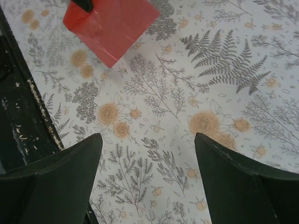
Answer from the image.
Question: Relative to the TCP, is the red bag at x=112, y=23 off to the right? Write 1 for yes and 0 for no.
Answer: 0

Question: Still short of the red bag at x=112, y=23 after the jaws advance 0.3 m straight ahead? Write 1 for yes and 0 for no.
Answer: 0

